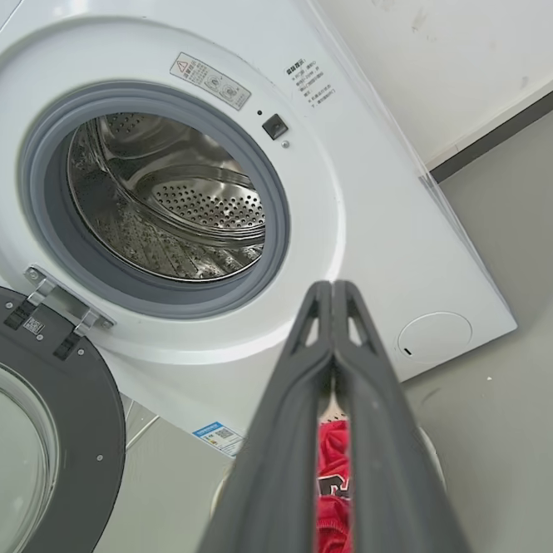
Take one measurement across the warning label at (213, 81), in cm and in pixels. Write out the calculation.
Physical size: about 8.0 cm
Edges: (175, 61), (246, 100)
Size in pixels = sqrt((246 - 175)^2 + (100 - 61)^2) = 81 px
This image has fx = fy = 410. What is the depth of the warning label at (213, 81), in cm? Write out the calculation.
Depth = focal length * physical size / size in pixels = 410 * 8.0 / 81 = 40.5 cm
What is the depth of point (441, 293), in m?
0.579
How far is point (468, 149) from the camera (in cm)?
105.6
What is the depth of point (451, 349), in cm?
64.7
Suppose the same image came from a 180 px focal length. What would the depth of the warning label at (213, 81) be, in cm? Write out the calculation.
Depth = focal length * physical size / size in pixels = 180 * 8.0 / 81 = 17.8 cm
